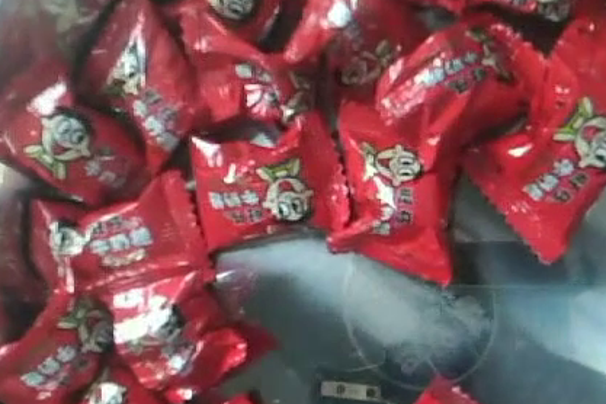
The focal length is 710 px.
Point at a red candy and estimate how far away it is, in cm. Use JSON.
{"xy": [85, 252], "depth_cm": 17.7}
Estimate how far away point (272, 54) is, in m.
0.17
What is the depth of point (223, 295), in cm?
18.6
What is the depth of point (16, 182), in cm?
17.8
